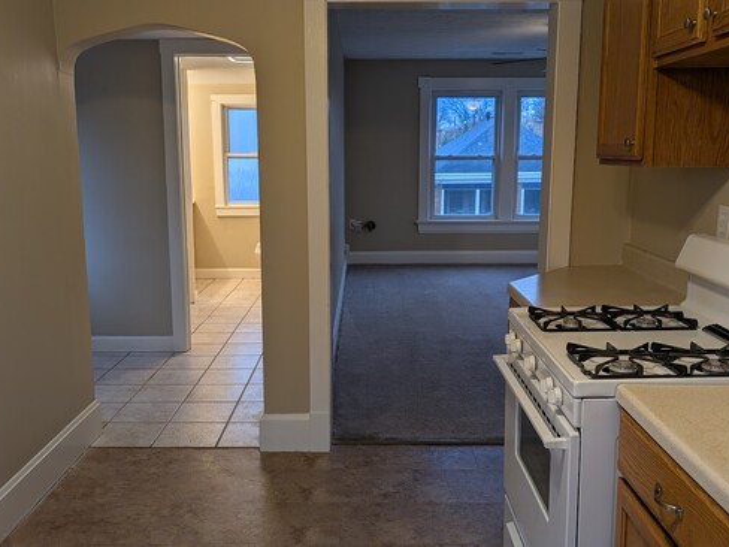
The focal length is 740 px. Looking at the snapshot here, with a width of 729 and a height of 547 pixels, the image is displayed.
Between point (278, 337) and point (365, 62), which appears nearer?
point (278, 337)

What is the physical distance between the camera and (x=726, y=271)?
1998mm

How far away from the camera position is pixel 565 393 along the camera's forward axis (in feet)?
5.31

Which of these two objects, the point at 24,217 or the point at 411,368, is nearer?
the point at 24,217

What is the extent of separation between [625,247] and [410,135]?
541cm

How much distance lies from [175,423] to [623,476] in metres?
2.62

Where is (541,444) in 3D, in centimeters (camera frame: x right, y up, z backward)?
(45, -44, -190)

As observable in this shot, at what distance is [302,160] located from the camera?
10.2 ft

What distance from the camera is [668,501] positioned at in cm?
131

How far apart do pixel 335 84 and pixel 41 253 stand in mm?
2857

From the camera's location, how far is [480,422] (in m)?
3.63

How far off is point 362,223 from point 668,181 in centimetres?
581

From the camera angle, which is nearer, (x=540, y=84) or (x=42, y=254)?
(x=42, y=254)

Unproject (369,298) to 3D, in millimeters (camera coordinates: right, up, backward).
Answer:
(48, -222, -6680)

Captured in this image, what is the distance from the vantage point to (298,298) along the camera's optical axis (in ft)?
10.5

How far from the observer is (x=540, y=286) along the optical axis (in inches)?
105

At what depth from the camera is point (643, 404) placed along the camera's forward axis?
1.43 metres

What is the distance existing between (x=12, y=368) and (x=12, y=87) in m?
1.01

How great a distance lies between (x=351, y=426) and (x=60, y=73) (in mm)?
2032

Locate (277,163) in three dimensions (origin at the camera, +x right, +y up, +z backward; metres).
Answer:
(-0.37, 0.46, -3.11)

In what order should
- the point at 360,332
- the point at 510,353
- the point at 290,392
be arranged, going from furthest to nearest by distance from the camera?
the point at 360,332 > the point at 290,392 > the point at 510,353

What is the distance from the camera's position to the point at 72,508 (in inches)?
110

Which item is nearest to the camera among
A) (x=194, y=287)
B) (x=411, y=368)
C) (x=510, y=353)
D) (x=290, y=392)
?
(x=510, y=353)
